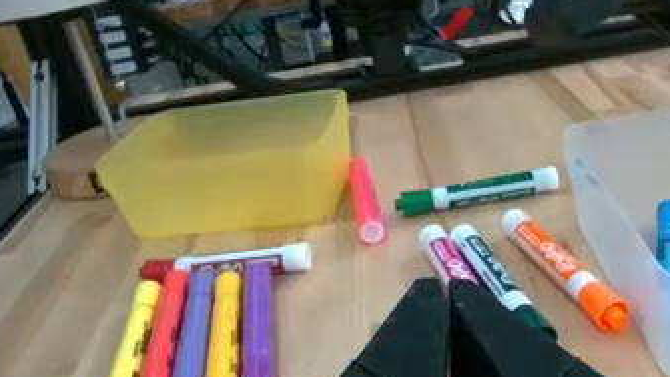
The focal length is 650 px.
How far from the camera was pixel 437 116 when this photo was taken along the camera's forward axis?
66.1cm

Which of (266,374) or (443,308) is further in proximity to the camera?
(266,374)

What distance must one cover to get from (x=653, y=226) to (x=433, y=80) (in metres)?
0.392

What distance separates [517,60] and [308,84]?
0.248 metres

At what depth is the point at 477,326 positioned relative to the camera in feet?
0.276

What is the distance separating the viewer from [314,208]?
500mm

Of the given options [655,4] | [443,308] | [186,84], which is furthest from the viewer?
[186,84]

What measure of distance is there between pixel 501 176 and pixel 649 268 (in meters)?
0.207

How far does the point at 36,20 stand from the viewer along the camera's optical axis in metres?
0.680

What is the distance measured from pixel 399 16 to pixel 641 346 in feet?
1.619

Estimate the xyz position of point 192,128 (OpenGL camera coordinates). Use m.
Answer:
(-0.126, 0.053, -0.602)

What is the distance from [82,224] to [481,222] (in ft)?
1.157

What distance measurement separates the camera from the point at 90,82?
69.7 cm

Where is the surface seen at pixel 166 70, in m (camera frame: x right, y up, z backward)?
(-0.218, 0.154, -0.884)

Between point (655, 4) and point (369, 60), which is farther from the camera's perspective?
point (369, 60)

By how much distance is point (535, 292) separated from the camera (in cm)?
36.6

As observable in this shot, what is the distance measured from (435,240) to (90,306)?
0.791 feet

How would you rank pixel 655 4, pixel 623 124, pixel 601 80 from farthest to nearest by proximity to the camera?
pixel 601 80, pixel 623 124, pixel 655 4

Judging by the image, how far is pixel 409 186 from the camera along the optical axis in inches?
20.74

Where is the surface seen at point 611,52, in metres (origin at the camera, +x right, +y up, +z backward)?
(0.325, 0.159, -0.740)

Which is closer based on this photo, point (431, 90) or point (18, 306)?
point (18, 306)

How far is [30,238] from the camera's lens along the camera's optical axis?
58.8cm

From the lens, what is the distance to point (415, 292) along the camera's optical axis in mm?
99
